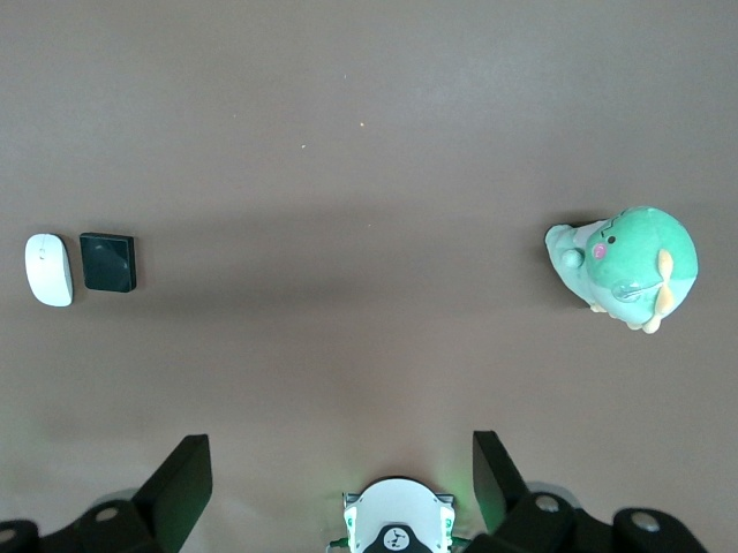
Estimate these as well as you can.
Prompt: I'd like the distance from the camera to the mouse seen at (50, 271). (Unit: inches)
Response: approximately 25.7 inches

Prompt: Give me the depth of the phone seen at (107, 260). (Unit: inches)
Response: approximately 25.4 inches

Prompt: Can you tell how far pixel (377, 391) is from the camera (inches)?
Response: approximately 27.5 inches

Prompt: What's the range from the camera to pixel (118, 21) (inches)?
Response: approximately 22.2 inches

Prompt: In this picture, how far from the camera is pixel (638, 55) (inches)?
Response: approximately 21.1 inches

